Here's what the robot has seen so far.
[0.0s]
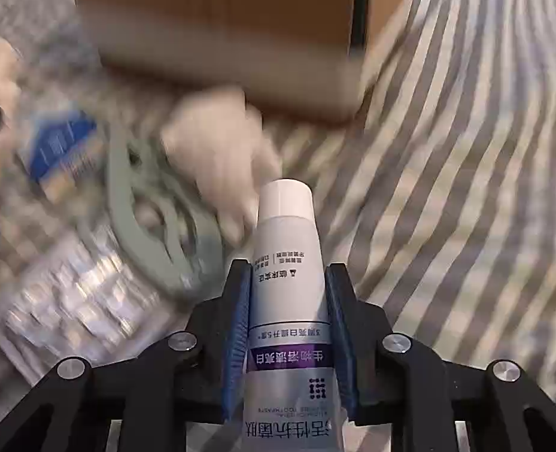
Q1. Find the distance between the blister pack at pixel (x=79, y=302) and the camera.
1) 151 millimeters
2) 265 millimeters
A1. 1) 151 millimeters

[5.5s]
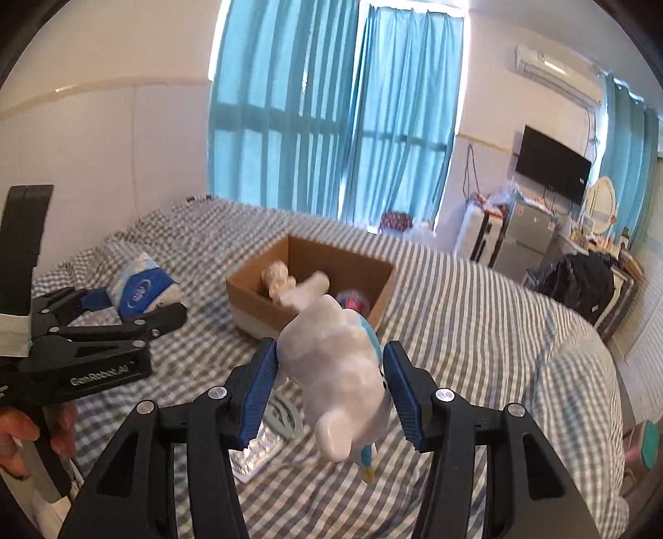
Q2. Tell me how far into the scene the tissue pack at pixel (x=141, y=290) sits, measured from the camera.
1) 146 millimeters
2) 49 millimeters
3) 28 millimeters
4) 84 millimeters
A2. 1) 146 millimeters

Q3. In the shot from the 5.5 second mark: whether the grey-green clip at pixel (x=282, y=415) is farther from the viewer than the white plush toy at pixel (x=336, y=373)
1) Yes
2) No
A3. 1) Yes

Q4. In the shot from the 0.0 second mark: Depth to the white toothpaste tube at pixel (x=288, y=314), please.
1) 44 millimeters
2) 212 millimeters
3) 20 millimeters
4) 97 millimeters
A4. 4) 97 millimeters

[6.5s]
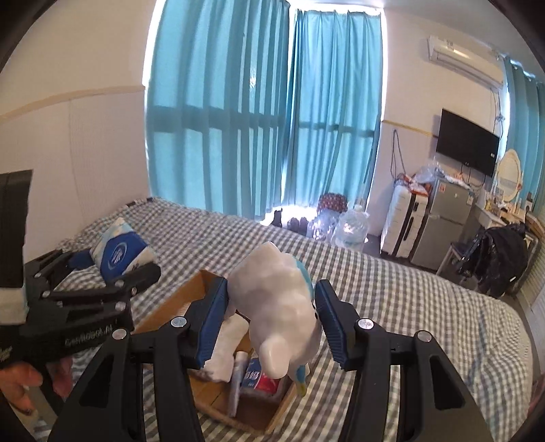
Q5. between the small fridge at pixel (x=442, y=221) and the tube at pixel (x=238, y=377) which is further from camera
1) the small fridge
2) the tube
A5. 1) the small fridge

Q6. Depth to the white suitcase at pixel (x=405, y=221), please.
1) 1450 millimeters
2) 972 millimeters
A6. 1) 1450 millimeters

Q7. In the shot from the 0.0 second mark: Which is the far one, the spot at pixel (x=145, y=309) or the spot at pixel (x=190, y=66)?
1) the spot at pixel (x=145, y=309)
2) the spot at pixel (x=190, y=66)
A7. 2) the spot at pixel (x=190, y=66)

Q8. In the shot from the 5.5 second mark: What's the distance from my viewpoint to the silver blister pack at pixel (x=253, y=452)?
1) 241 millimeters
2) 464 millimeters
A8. 1) 241 millimeters

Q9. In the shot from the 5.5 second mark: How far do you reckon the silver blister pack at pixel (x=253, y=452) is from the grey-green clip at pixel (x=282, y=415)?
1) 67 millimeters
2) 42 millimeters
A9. 1) 67 millimeters

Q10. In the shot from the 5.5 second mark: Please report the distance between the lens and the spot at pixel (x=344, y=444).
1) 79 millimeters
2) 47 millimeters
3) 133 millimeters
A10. 1) 79 millimeters

